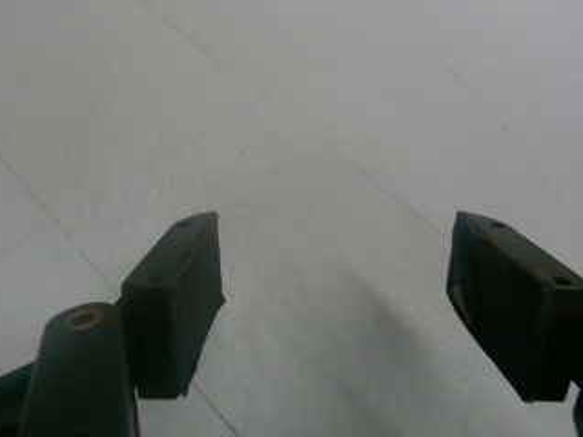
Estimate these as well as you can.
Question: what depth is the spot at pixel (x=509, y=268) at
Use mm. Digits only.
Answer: 74

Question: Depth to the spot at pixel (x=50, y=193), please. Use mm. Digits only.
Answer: 132

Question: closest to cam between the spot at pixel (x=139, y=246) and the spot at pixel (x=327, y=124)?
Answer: spot at pixel (x=139, y=246)

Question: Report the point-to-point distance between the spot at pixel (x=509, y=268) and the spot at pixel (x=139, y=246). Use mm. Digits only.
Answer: 103

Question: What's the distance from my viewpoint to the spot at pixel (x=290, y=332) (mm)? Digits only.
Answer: 117

